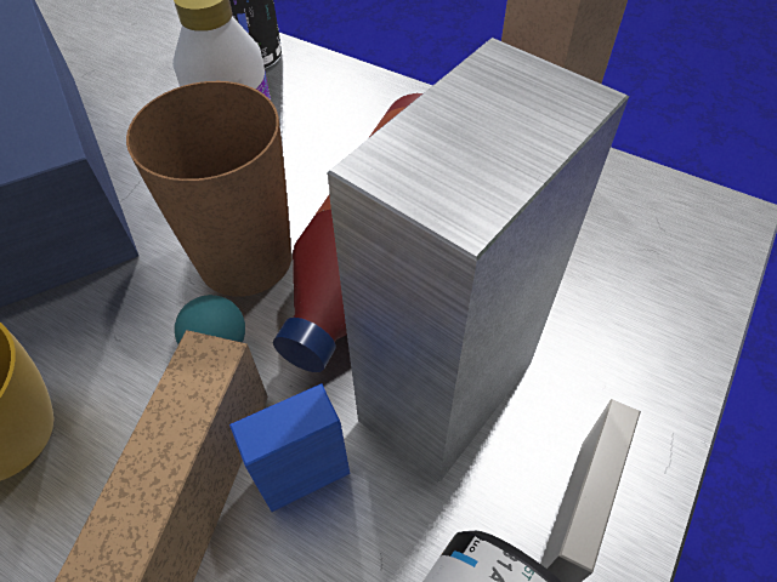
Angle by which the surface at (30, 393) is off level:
85°
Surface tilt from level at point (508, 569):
14°
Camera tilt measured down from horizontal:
55°
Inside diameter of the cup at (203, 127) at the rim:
74 mm
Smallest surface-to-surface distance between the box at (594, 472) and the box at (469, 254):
46 mm
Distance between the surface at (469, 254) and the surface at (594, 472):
144 mm
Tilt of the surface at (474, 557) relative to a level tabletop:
39°
